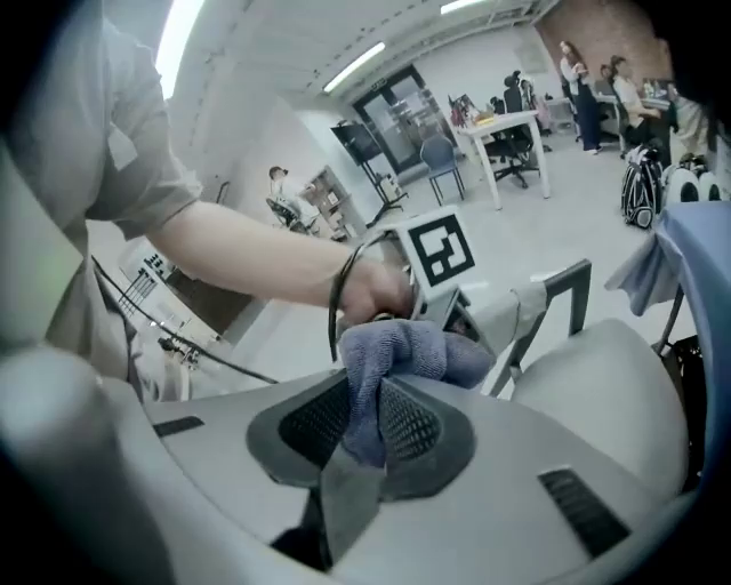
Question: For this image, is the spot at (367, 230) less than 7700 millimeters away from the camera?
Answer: yes

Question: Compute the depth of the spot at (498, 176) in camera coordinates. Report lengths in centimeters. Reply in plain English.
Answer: The estimated depth of the spot at (498, 176) from the camera is 155.3 centimeters.

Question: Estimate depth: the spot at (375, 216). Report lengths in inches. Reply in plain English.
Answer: The spot at (375, 216) lies at roughly 128.4 inches from the camera.

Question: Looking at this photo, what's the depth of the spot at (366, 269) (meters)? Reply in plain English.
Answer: The distance between the lens and the spot at (366, 269) is 0.163 meters.

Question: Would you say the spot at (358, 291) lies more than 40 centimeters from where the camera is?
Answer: no

